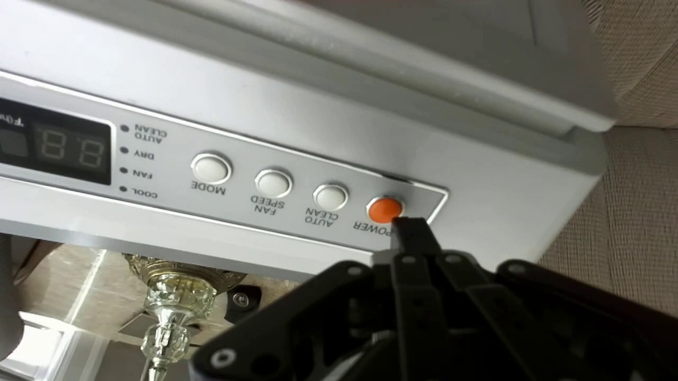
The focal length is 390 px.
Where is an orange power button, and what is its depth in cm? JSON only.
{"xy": [385, 210], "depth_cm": 17.6}
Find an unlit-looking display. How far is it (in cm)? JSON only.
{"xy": [63, 146], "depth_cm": 14.6}
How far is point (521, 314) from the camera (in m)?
0.093
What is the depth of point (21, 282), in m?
0.784
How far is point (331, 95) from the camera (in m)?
0.142
